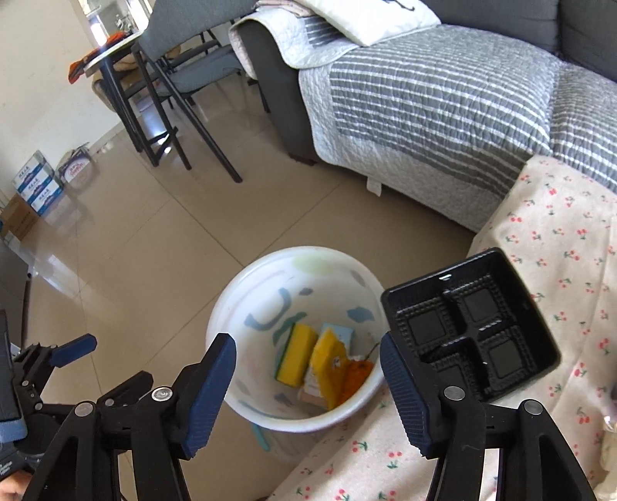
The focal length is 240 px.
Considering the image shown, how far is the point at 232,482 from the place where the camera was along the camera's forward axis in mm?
424

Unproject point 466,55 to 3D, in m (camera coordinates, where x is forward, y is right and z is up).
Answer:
(0.377, 0.310, 0.399)

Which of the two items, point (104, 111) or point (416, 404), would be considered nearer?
point (416, 404)

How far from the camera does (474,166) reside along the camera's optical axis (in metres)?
0.40

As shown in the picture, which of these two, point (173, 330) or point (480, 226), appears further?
point (173, 330)

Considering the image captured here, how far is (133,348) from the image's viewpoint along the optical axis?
2.138 ft

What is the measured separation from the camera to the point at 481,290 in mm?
209

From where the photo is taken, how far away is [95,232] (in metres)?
1.07

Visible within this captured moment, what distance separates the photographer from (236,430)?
492 millimetres

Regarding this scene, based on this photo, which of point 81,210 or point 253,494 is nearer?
point 253,494

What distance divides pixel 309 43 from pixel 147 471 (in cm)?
78.0

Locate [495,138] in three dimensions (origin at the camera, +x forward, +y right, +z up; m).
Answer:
(0.334, 0.288, 0.185)

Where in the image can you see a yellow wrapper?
(328, 358)

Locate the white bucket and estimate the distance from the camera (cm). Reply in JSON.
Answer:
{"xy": [247, 293], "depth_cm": 31.0}

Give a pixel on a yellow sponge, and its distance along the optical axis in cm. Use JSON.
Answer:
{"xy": [295, 355], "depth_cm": 36.1}

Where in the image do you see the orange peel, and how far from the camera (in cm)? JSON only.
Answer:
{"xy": [357, 376], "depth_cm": 35.4}

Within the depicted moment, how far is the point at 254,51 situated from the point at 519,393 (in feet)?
2.88

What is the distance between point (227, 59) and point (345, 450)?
0.97 meters

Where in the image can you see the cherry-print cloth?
(559, 239)

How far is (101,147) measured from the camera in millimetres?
1980

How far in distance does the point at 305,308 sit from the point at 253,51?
0.70 meters

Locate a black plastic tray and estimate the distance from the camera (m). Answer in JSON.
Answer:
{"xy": [471, 328], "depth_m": 0.175}

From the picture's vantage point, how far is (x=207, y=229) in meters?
0.85
